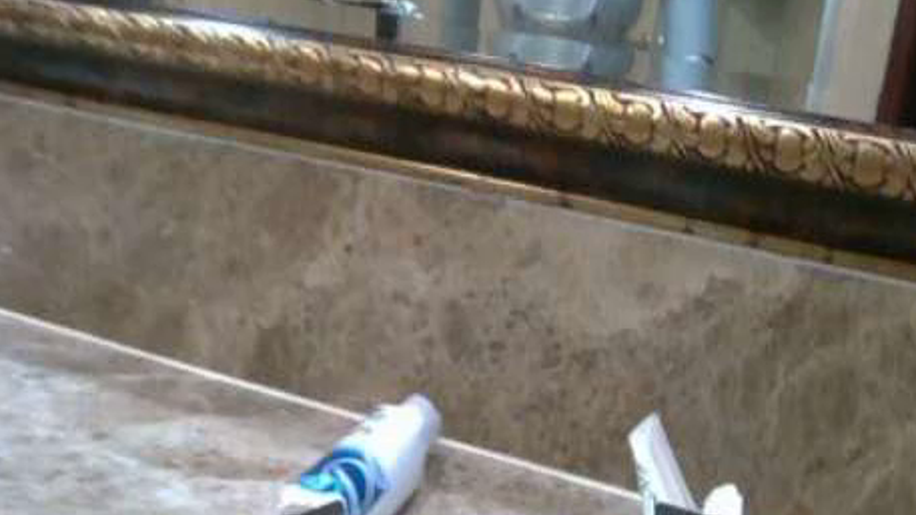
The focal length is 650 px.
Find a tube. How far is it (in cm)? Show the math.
Position in the image: (357, 483)
Endpoints: (339, 441), (407, 503)
Size in pixels = sqrt((407 - 339)**2 + (503 - 441)**2) = 92 px
Real size ~ 4.4 cm
Depth = focal length * real size / size in pixels = 650 * 4.4 / 92 = 31.1 cm
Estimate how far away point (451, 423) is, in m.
0.414
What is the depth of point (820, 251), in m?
0.352
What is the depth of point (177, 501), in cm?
32.5
